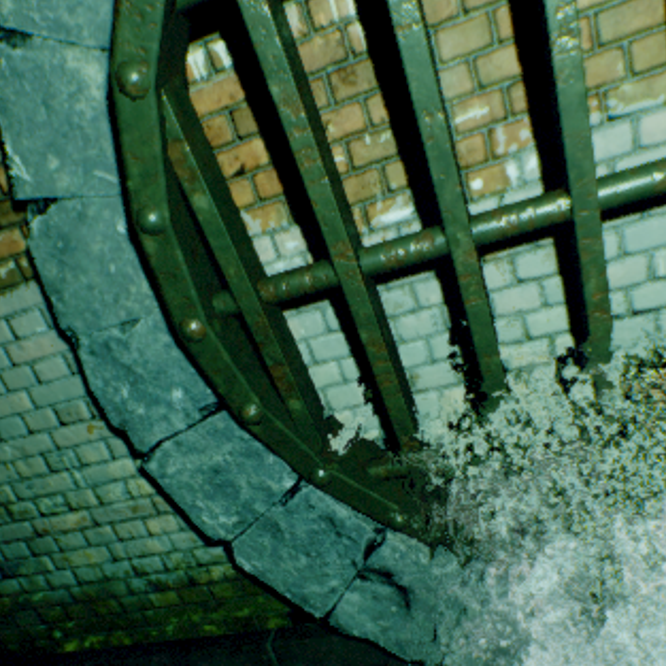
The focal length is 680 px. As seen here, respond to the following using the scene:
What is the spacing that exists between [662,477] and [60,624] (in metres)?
2.69

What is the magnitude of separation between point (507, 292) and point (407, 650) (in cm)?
130

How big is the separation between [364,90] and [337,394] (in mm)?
948

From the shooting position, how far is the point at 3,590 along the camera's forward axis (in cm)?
304

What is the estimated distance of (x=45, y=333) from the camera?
2579mm

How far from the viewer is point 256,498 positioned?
2267 mm

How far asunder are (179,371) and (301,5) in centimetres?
109

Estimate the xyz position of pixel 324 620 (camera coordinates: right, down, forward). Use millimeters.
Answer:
(-37, 1223, 2717)

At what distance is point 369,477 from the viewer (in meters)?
2.25

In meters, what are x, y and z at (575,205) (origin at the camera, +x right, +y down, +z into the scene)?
(0.58, -0.29, 1.73)

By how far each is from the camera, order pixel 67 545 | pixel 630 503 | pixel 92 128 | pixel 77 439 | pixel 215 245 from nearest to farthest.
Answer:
pixel 215 245, pixel 92 128, pixel 630 503, pixel 77 439, pixel 67 545

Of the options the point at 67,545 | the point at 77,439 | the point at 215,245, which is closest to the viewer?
the point at 215,245

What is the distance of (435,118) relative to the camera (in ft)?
5.50

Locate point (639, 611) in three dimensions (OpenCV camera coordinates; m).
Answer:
(1.00, 0.91, 2.09)

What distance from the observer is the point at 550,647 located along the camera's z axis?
86.3 inches

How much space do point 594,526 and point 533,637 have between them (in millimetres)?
440

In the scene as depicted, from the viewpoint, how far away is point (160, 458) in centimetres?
230

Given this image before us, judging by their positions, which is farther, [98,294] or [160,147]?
[98,294]

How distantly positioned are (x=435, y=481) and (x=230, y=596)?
1136 millimetres

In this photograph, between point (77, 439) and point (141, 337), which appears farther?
point (77, 439)

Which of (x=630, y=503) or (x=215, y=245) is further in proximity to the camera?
(x=630, y=503)

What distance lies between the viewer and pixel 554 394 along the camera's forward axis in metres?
2.27

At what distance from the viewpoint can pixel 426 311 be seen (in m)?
2.28
